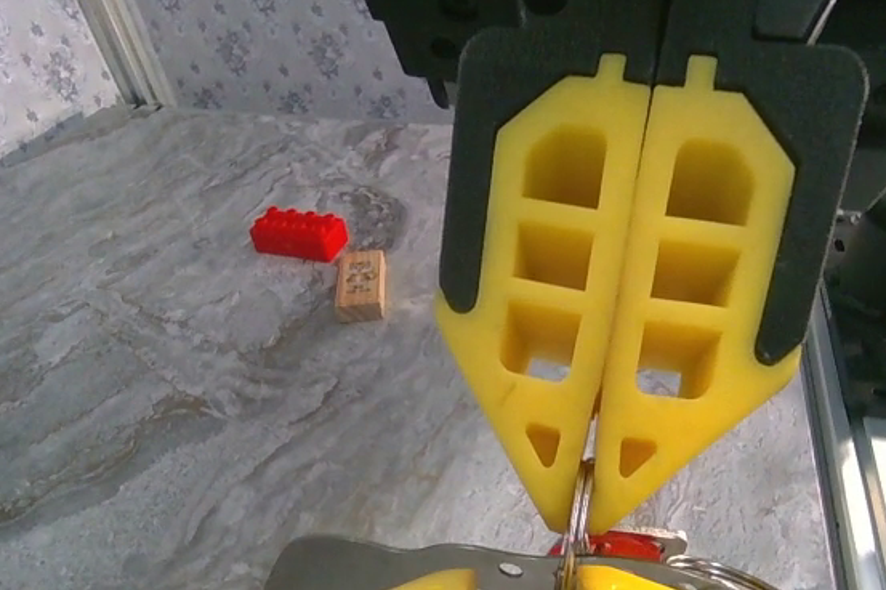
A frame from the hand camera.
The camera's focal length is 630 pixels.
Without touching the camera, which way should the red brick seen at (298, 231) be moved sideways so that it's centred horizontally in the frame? right
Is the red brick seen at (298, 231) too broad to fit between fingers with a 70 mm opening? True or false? false
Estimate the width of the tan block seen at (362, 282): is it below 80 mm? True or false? true
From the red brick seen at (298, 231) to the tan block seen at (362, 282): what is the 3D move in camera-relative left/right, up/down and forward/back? right 56 mm, down 42 mm, back 37 mm
